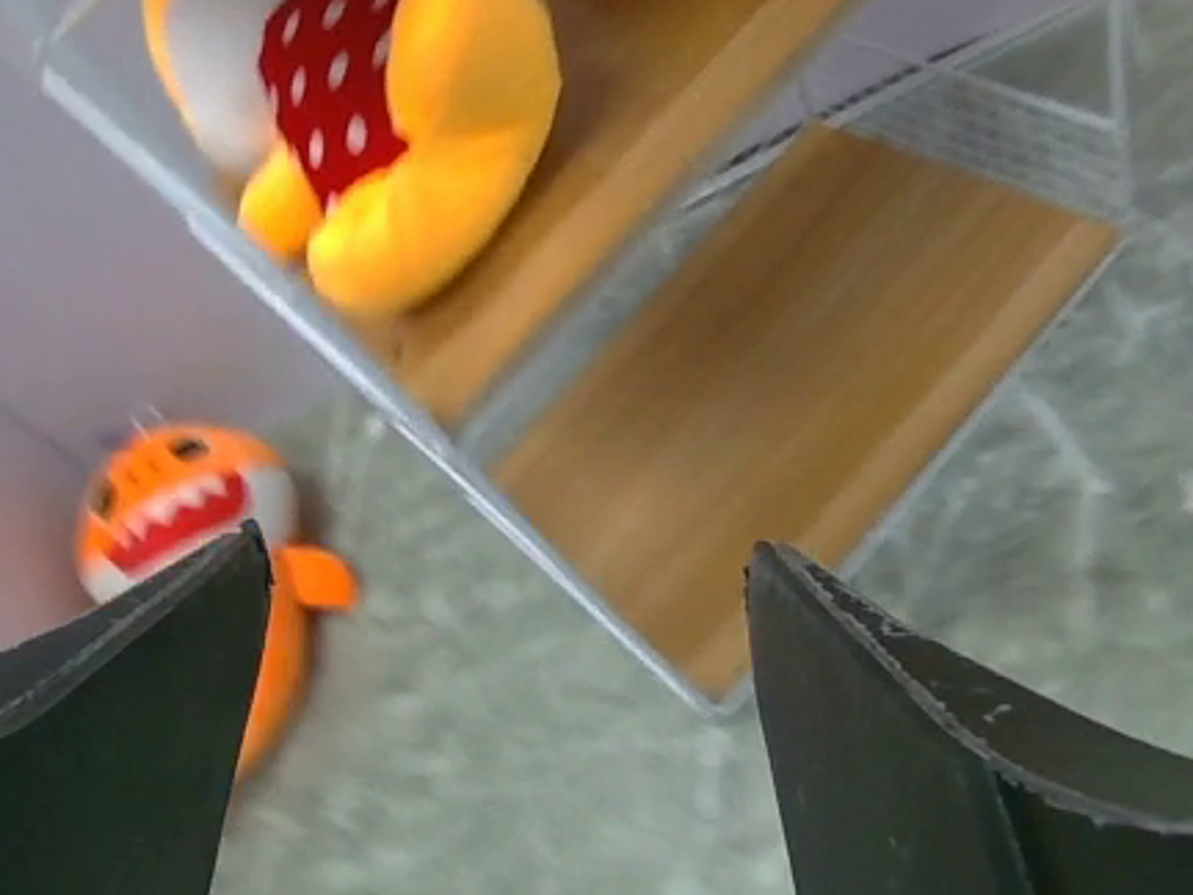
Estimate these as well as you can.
Q1. Versus the bottom board at pixel (813,357), is the yellow toy at pixel (360,75) further right or further left in the image?
A1. left

Q2. Against the yellow toy at pixel (360,75) as a reference, what is the depth of the bottom board at pixel (813,357) relative to the camera? Answer farther or closer.
A2. farther

Q3. Moving the yellow toy at pixel (360,75) toward the bottom board at pixel (813,357): up or down, as seen in the picture?
A3. down

